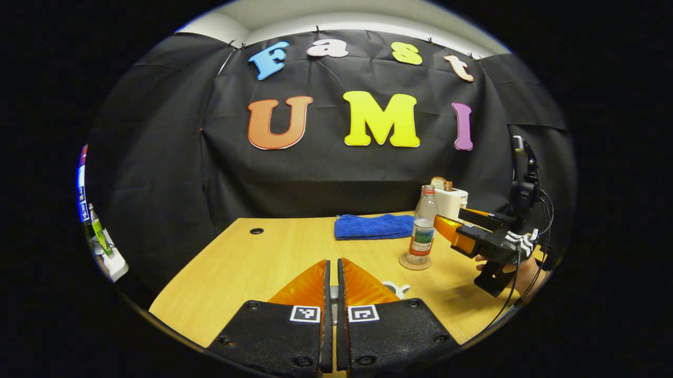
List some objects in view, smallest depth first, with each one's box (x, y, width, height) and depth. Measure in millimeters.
1. white mug: [382, 281, 29, 18], 203 mm
2. glass bottle: [406, 185, 33, 80], 314 mm
3. blue towel: [334, 214, 79, 26], 536 mm
4. bread slice: [430, 176, 17, 14], 587 mm
5. purple letter: [452, 103, 21, 48], 622 mm
6. yellow letter: [343, 91, 77, 56], 623 mm
7. orange letter: [248, 96, 65, 54], 637 mm

